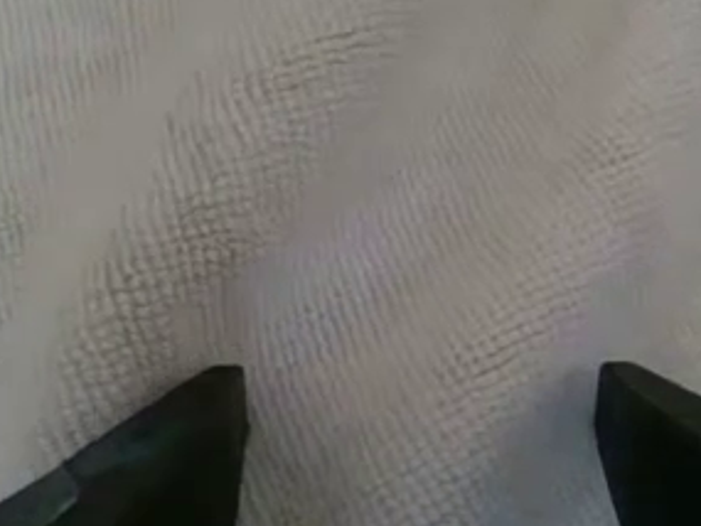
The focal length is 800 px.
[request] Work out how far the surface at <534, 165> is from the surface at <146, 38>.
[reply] Around 0.064 meters.
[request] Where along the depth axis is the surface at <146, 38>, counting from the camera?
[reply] About 0.125 meters.
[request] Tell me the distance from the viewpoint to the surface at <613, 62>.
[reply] Roughly 0.135 meters.
